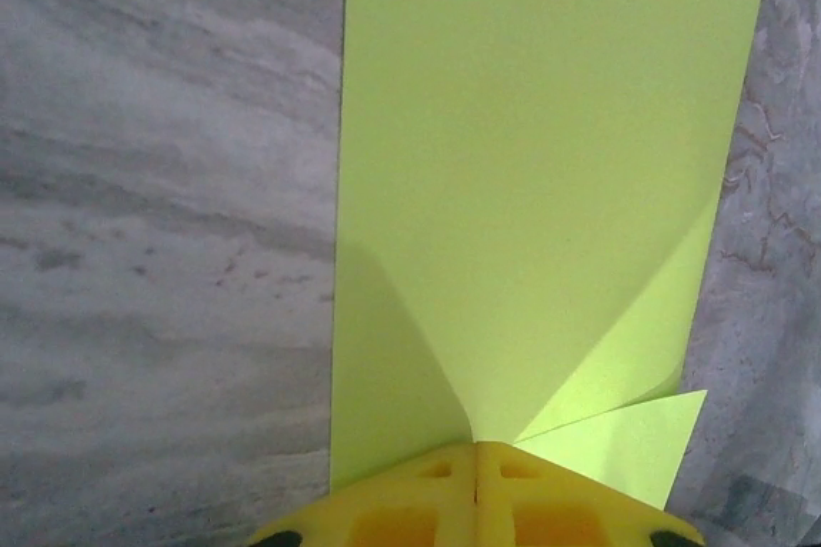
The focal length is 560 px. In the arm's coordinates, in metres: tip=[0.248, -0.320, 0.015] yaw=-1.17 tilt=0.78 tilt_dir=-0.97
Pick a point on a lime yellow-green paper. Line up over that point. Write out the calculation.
Lime yellow-green paper: pixel (544, 70)
Going straight down, the gripper lands at: (466, 472)
Error right in the image ≈ 0.014 m
Error up in the image ≈ 0.064 m
Image right, in the arm's axes = (cos(yaw), sin(yaw)) = (cos(-1.17), sin(-1.17)) = (0.390, -0.921)
Image up, in the arm's axes = (-sin(yaw), cos(yaw)) = (0.921, 0.390)
Move = error right × image right + error up × image up = 0.014 × (0.390, -0.921) + 0.064 × (0.921, 0.390) = (0.064, 0.012) m
New position = tip + move = (0.248, -0.320) + (0.064, 0.012) = (0.312, -0.308) m
Length of the move = √(0.064² + 0.012²) = 0.065 m
Already lined up (within 0.02 m)? 0.065 ≥ 0.02, so no
